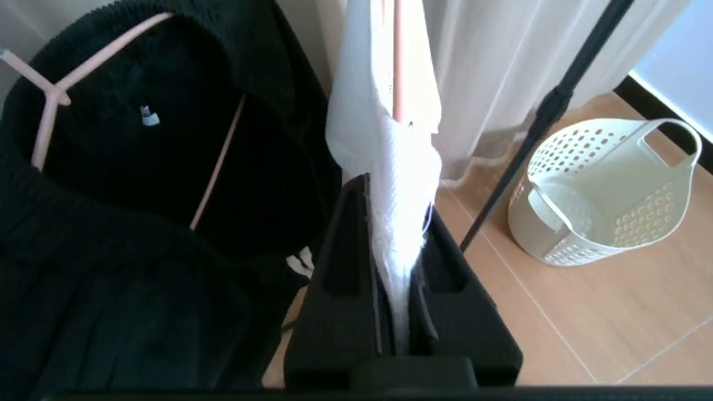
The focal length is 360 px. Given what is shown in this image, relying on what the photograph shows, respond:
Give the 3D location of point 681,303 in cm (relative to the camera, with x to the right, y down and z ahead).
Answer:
(99.0, 31.1, 107.5)

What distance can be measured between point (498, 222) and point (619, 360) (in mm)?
523

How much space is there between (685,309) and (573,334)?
344 mm

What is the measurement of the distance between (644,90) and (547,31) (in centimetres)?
92.1

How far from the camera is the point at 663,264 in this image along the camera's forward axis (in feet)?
3.730

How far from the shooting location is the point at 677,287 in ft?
3.599

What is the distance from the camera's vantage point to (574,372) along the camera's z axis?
102.5cm

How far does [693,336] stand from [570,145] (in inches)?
25.51

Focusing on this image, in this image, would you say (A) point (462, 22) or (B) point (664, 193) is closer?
(A) point (462, 22)

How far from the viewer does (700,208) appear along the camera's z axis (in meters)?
1.211

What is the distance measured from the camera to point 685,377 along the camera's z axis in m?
0.987

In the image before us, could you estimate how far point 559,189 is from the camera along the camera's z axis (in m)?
1.236

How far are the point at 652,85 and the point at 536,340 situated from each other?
3.427ft

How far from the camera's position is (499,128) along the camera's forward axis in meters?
1.038

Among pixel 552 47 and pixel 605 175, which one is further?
pixel 605 175

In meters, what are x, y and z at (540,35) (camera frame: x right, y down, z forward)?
(0.389, -0.342, 0.741)

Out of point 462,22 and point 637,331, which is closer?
point 462,22

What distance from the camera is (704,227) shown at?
1.178 metres

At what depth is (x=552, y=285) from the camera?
3.767ft

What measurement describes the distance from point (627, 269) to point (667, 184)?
1.037 ft

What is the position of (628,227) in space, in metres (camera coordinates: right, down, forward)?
(0.834, 0.083, 1.079)
